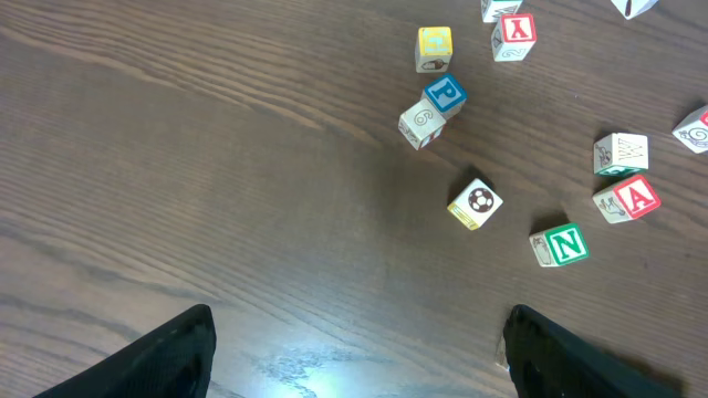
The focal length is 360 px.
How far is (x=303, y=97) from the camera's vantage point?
1.180 ft

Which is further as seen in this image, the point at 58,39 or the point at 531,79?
the point at 58,39

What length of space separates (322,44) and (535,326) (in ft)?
1.165

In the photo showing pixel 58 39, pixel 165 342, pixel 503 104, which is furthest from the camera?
pixel 58 39

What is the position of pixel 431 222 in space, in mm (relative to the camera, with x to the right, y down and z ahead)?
(69, 21, 329)

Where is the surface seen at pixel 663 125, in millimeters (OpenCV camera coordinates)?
(293, -71, 339)

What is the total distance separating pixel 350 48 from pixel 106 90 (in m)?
0.257

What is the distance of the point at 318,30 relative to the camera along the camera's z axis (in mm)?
375

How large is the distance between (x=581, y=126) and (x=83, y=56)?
1.691ft

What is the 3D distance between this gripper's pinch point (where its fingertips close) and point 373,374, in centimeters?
23.9

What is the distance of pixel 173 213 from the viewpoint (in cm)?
34.0

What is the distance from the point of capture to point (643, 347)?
0.985ft

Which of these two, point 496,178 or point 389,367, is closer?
point 389,367

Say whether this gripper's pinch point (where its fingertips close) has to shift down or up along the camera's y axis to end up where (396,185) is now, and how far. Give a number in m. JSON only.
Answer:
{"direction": "up", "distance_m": 0.047}

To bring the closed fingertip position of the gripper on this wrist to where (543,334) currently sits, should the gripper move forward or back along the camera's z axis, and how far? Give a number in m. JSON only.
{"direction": "back", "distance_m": 0.019}

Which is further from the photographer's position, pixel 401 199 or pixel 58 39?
pixel 58 39

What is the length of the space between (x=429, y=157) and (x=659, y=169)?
8.40 inches

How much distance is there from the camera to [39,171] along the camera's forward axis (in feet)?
1.162

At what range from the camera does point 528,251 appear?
1.050 ft

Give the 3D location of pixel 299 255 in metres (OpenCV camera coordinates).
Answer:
(-0.052, 0.051, 0.327)

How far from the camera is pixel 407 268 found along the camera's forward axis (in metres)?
0.321

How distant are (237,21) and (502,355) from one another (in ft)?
1.366

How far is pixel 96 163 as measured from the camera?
13.93 inches

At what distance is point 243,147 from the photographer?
0.351 metres

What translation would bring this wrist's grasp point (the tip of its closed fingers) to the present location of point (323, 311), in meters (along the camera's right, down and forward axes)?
(-0.028, 0.065, 0.221)

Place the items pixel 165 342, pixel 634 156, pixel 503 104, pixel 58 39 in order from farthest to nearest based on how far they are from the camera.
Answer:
pixel 58 39, pixel 503 104, pixel 634 156, pixel 165 342

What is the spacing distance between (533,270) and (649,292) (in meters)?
0.100
